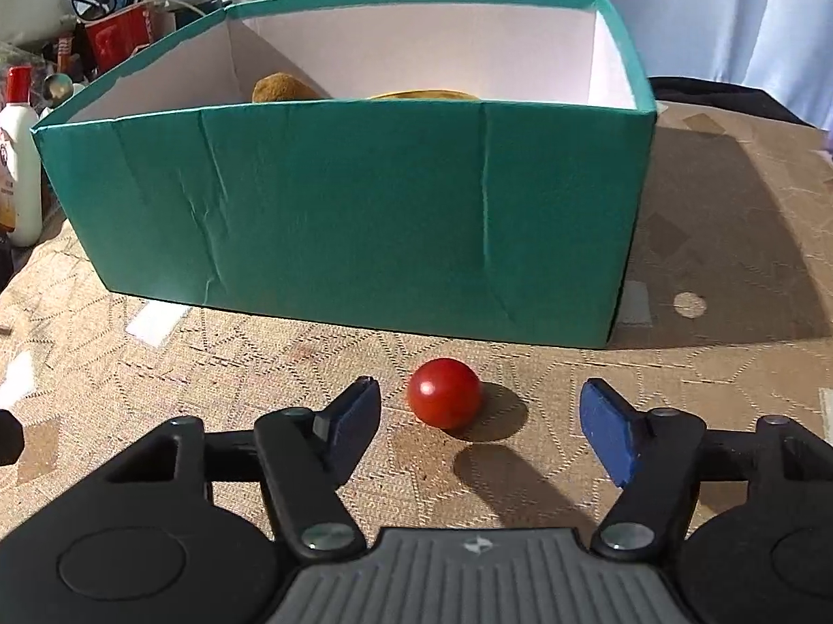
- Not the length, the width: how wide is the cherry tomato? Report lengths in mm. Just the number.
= 29
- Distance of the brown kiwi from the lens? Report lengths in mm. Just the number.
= 298
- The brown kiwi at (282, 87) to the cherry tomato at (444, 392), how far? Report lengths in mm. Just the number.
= 232
